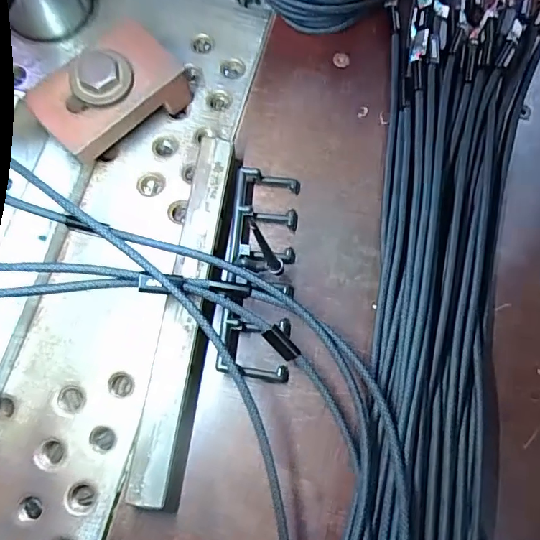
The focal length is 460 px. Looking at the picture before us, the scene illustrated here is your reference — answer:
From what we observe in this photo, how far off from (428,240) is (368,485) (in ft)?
0.41

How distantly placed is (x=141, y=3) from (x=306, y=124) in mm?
136

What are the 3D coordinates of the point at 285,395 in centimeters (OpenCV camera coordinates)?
(0.8, 6.2, 23.0)

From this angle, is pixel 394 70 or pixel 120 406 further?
pixel 394 70

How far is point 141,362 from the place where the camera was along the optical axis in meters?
0.23

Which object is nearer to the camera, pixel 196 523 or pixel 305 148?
pixel 196 523

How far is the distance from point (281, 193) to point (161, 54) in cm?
9.7

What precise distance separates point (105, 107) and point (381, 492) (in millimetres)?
229

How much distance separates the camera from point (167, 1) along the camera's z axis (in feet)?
0.97

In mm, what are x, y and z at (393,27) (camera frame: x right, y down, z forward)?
(76, -148, 284)

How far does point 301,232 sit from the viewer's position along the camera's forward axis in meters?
0.25

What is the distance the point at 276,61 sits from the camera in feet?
0.92

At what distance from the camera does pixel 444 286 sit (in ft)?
0.78

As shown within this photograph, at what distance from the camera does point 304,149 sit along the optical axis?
0.27 meters

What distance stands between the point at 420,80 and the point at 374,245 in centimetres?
10.0

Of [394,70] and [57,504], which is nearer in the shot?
[57,504]

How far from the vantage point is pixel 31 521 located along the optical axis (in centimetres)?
21.3

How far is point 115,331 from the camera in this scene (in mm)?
236

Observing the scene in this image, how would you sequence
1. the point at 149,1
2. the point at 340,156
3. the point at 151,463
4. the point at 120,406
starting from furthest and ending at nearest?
the point at 149,1 > the point at 340,156 > the point at 120,406 > the point at 151,463

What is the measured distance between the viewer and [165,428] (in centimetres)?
20.6

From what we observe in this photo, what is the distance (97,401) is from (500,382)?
20.3 cm

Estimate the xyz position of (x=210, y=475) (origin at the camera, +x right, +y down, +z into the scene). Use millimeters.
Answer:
(-28, 97, 221)

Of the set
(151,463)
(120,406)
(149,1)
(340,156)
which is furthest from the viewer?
(149,1)
